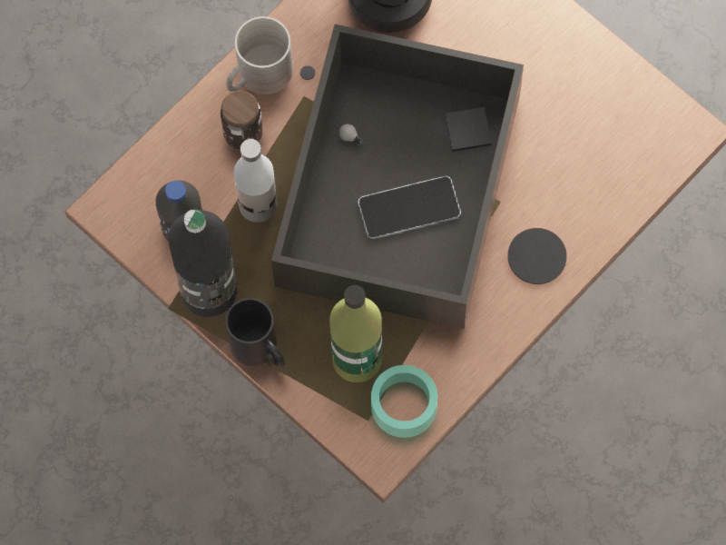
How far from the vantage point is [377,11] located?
4.116 meters

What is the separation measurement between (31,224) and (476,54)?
43.47 inches

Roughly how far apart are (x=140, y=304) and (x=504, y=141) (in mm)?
993

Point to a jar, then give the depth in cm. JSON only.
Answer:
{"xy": [240, 118], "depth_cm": 398.6}

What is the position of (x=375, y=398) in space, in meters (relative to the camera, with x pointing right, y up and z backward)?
(0.018, -0.189, -3.889)

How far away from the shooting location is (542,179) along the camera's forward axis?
13.307 feet

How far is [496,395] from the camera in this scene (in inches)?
181.83

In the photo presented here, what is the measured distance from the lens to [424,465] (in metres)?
4.577

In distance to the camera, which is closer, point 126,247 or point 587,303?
point 126,247

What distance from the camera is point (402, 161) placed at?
13.333ft

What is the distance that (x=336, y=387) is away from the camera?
12.944 feet

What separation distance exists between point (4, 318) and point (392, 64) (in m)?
1.001

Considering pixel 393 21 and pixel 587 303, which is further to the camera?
pixel 587 303

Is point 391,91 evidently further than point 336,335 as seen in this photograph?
Yes

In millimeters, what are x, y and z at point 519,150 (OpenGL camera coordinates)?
(246, 192, -4072)

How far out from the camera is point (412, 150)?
13.353 ft

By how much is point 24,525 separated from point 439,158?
1064 mm

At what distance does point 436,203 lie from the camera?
13.225ft
